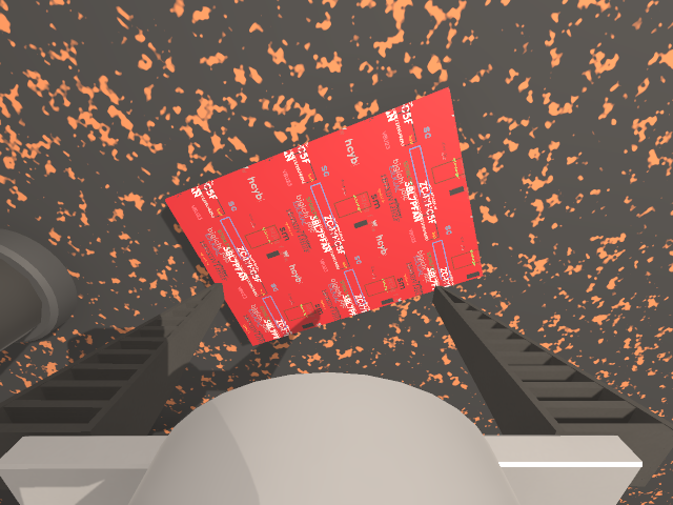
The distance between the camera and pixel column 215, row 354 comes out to 25.1 cm.
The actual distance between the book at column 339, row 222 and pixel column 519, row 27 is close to 15.1 cm.
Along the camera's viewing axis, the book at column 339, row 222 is 18.5 cm out.
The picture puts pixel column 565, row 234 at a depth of 20.9 cm.
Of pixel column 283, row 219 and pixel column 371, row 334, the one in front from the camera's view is pixel column 283, row 219.
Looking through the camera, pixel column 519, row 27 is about 16.0 cm away.
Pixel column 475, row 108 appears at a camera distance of 17.6 cm.
